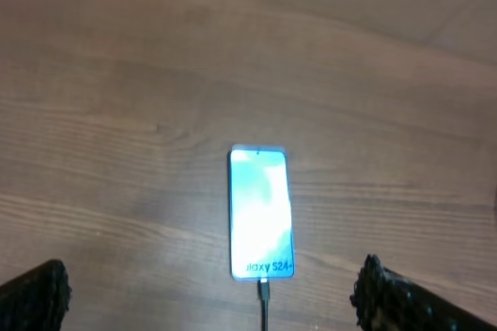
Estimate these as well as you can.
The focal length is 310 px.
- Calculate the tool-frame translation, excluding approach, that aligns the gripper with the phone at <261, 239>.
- Right 5.2 cm, down 16.2 cm.
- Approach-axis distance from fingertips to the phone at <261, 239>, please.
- Approx. 21.9 cm.
